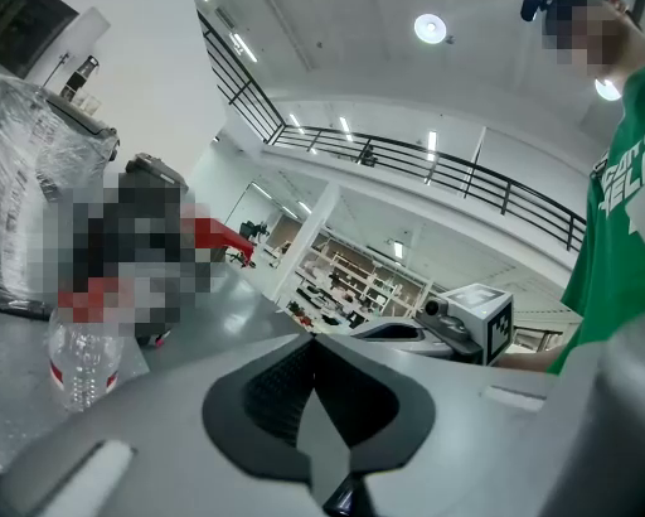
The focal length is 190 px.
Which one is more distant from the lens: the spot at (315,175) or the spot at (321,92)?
the spot at (321,92)

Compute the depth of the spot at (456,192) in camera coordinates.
294 centimetres

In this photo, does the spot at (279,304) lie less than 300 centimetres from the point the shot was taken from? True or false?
false

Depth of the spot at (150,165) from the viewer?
105 centimetres

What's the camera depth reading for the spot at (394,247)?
451 centimetres

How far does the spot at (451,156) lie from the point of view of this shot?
269 centimetres

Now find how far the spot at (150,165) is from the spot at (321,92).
527 centimetres

